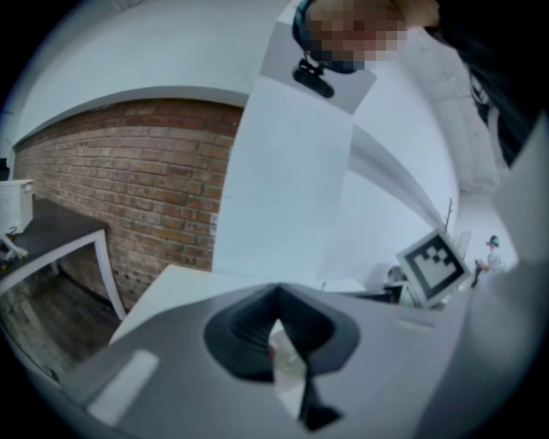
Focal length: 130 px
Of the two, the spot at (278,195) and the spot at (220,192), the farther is the spot at (220,192).
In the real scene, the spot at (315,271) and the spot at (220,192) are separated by 0.524 meters, point to point.
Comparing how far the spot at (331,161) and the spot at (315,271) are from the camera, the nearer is the spot at (331,161).
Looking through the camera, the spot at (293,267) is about 0.469 meters away.
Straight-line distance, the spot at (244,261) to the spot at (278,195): 0.246 meters.
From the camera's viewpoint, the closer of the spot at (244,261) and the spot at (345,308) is the spot at (345,308).
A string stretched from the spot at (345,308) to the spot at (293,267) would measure 0.434 meters.
